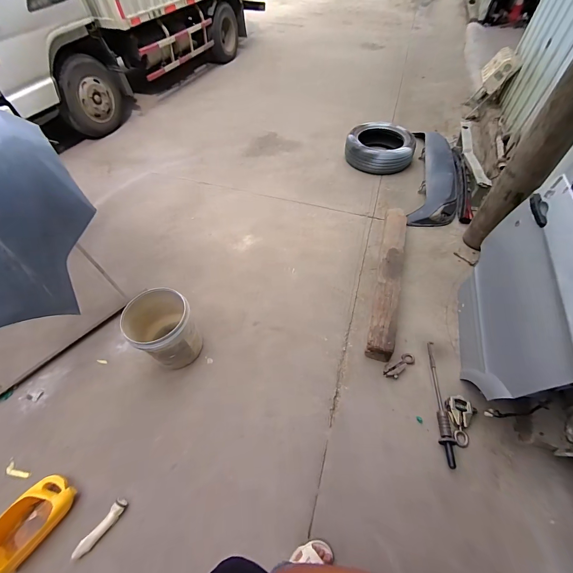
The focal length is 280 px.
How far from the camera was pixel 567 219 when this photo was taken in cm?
116.7

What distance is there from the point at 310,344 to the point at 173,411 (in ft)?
2.548

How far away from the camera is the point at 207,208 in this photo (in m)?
2.214

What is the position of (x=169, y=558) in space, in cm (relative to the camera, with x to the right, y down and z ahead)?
(-45.5, 106.0, 109.0)

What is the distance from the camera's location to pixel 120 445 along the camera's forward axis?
1282 millimetres

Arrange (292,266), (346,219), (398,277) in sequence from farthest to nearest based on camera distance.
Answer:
(346,219)
(292,266)
(398,277)

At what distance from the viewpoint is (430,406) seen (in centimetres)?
136.3

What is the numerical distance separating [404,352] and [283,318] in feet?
2.317

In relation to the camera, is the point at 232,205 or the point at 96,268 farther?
the point at 232,205

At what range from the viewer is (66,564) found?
1.022 m

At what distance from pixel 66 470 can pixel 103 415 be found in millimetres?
233

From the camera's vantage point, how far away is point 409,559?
3.469ft

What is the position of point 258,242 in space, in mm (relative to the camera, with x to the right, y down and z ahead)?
(-200, -318, 2017)

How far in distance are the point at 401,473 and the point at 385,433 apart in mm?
161

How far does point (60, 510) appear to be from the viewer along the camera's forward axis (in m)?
1.097

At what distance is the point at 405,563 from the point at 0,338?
85.55 inches

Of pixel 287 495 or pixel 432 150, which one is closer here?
pixel 287 495

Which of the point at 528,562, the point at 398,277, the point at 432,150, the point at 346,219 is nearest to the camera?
the point at 528,562

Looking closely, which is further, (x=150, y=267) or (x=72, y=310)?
(x=150, y=267)

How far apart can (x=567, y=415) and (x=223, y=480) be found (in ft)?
5.056

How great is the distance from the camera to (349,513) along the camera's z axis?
3.726 ft

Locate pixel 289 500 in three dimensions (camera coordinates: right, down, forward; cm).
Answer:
(1.5, 89.1, 116.4)

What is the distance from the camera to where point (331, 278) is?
1843mm
